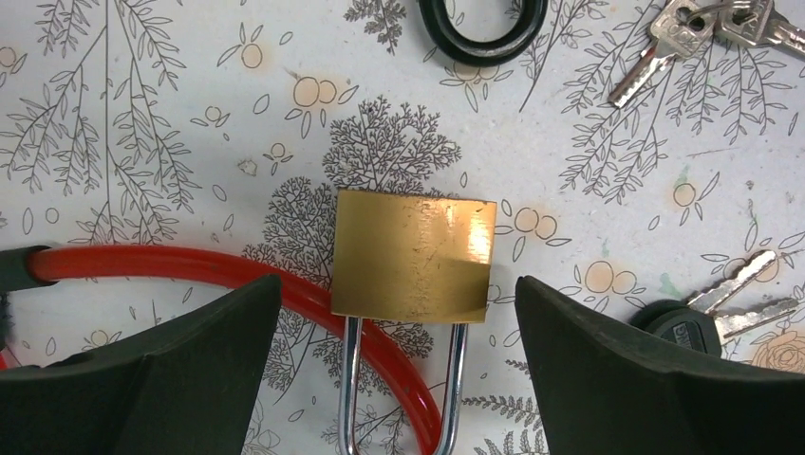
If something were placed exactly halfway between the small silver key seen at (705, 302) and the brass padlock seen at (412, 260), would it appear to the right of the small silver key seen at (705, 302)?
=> No
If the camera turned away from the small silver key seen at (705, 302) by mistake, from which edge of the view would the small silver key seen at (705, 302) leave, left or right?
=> Right
